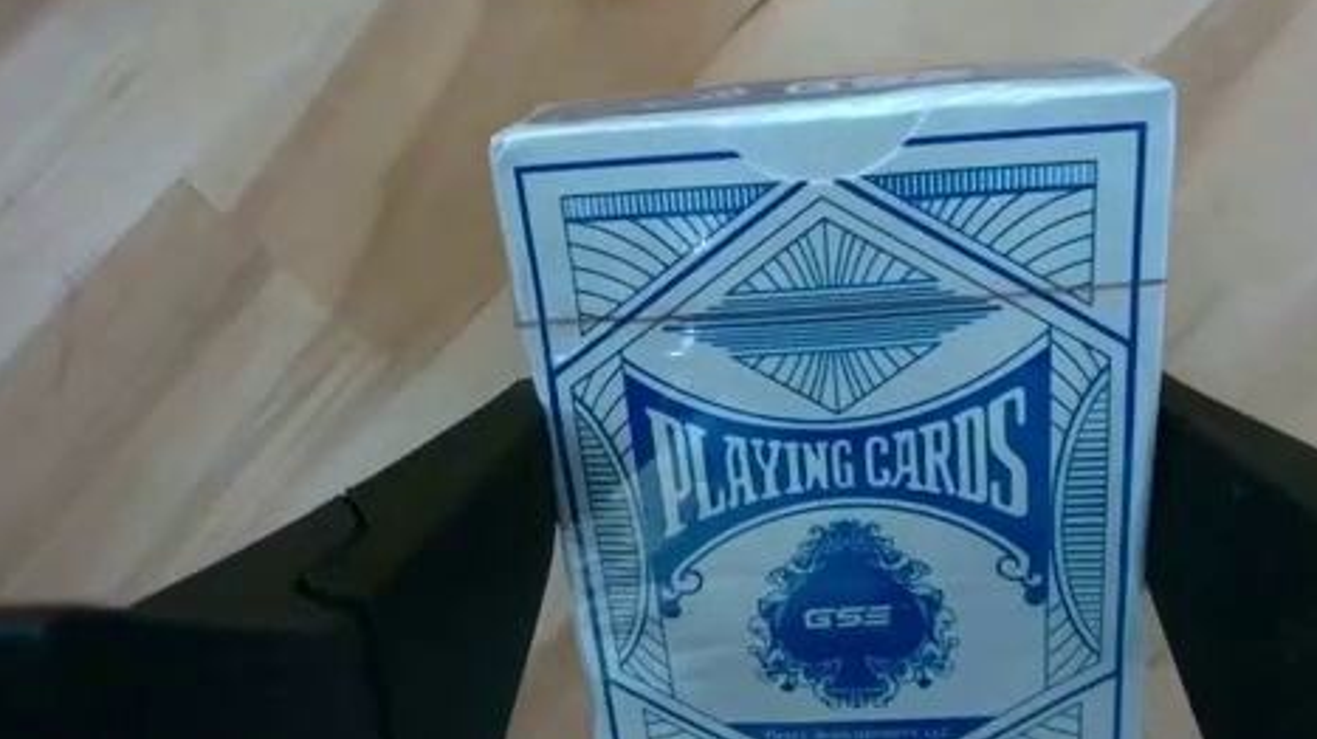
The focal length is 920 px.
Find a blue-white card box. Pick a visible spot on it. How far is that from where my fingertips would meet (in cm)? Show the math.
Where the fingertips would meet: at (832, 414), depth ≈ 11.0 cm
Blue-white card box: at (836, 263), depth ≈ 8.6 cm
Ahead = object depth - fingertip depth = 8.6 - 11.0 = -2.4 cm
Right of the fingertips ≈ -0.2 cm
Down from the fingertips ≈ -1.8 cm
Distance = √(ahead² + right² + down²) = √((-2.4)² + (-0.2)² + (-1.8)²) = 3.0 cm
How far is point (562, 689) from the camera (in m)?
0.152
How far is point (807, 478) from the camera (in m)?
0.092
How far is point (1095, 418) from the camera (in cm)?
8.9
